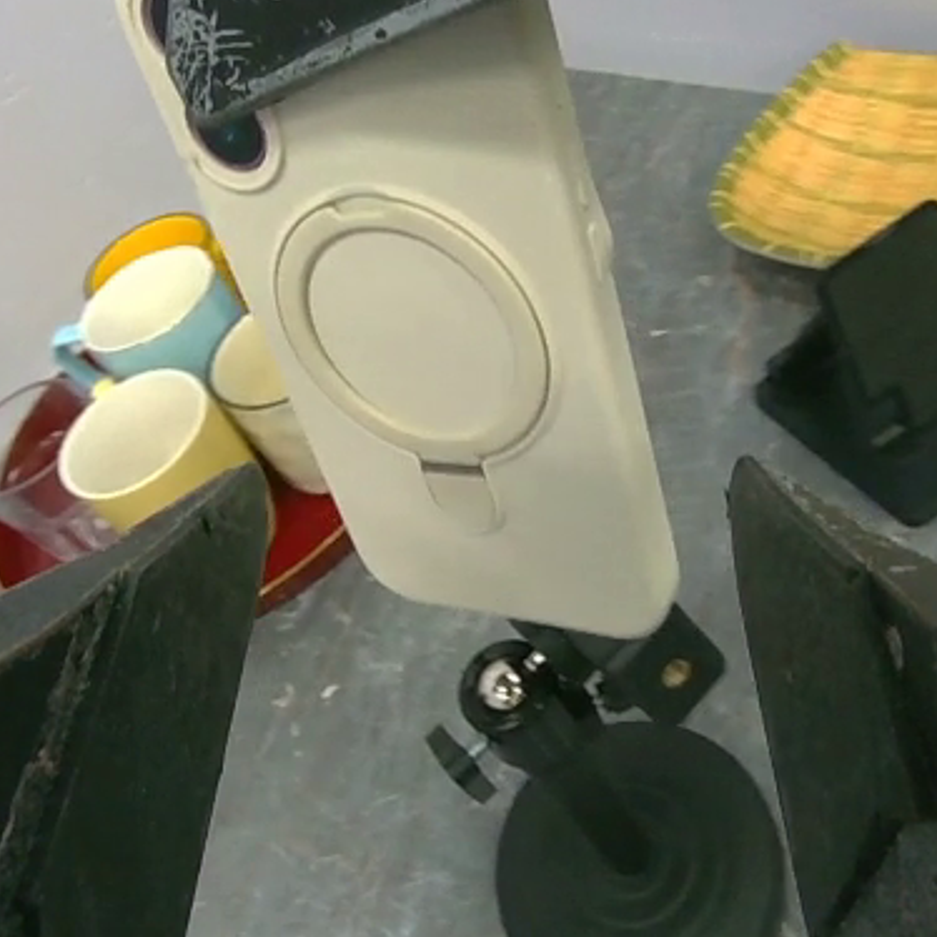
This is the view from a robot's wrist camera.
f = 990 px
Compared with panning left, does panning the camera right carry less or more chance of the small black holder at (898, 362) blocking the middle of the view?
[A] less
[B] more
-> B
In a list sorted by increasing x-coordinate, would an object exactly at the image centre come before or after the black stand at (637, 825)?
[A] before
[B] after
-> A
